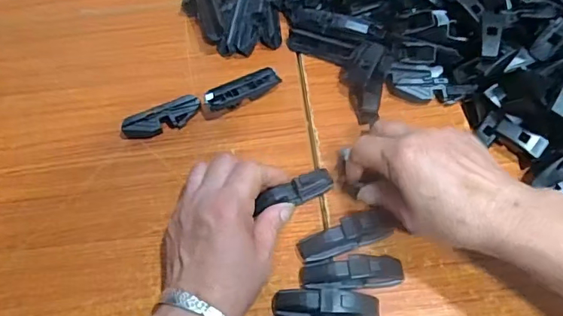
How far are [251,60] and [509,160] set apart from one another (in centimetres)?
26.2

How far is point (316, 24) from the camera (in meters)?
0.481

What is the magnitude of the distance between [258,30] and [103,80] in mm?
167

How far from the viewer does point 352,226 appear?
373 millimetres

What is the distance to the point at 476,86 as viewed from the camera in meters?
0.440

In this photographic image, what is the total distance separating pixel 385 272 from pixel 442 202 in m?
0.084

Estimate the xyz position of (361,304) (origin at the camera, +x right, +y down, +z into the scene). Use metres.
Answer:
(0.057, 0.105, 0.349)

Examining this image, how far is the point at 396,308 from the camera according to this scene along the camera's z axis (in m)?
0.363

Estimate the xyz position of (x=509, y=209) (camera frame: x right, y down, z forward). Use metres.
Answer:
(0.138, 0.031, 0.295)

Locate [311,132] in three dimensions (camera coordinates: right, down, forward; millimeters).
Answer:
(27, -23, 448)

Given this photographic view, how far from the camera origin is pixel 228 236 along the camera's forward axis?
331mm

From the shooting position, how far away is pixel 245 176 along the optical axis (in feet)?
1.168

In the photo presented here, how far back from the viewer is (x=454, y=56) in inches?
17.30

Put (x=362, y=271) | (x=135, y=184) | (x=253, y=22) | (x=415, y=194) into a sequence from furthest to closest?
1. (x=253, y=22)
2. (x=135, y=184)
3. (x=362, y=271)
4. (x=415, y=194)

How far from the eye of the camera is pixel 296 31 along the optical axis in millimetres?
495

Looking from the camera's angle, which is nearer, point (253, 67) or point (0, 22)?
point (253, 67)

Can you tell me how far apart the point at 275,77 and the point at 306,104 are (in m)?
0.041

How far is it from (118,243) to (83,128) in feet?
0.433

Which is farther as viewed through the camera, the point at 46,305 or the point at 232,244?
the point at 46,305

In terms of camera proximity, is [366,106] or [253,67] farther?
[253,67]

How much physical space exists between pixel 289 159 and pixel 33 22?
0.344 metres

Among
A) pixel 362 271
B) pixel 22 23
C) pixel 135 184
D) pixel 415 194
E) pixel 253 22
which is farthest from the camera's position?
pixel 22 23

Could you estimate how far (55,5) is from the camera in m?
0.564
